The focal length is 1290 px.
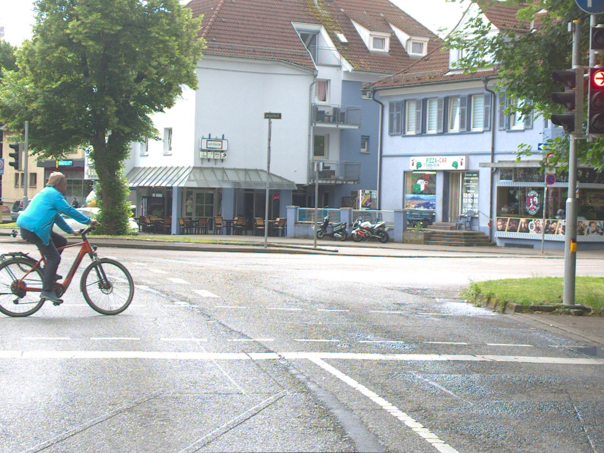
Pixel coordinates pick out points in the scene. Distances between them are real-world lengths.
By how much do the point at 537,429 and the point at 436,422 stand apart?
2.24ft

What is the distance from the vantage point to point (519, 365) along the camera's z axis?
40.6ft

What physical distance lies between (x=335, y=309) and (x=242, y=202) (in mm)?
46577

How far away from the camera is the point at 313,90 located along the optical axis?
216 ft

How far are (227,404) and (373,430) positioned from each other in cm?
134

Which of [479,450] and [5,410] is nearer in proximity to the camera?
[479,450]

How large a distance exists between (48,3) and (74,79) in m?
5.54

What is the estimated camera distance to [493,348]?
542 inches

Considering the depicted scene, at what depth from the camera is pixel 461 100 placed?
5854 centimetres

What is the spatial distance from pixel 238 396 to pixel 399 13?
6527cm

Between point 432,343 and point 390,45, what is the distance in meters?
57.6

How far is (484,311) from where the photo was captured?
19025 millimetres

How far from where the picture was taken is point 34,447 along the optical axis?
25.7 ft

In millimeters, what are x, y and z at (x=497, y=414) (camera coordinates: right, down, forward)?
(1415, 1347, 9358)

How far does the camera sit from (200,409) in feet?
30.6

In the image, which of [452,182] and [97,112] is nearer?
[97,112]

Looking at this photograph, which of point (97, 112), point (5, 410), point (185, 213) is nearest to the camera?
point (5, 410)

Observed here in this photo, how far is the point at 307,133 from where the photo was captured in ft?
216

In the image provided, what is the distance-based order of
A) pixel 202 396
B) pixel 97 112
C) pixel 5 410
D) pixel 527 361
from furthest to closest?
pixel 97 112, pixel 527 361, pixel 202 396, pixel 5 410

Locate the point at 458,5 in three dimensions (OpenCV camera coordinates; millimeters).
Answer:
(3160, -4418, 26037)

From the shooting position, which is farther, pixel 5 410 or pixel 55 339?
pixel 55 339

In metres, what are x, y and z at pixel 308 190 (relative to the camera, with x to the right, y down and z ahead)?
(0.40, -2.00, 72.94)

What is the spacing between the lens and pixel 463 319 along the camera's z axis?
17693mm
